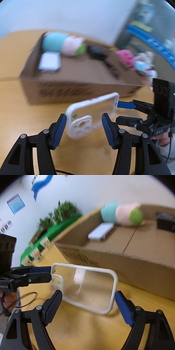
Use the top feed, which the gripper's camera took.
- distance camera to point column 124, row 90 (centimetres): 27.4
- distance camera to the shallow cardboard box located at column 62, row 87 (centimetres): 17.1
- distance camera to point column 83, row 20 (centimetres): 74.4
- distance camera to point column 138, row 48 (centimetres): 83.4
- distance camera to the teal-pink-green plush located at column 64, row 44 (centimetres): 30.9
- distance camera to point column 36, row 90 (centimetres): 14.9
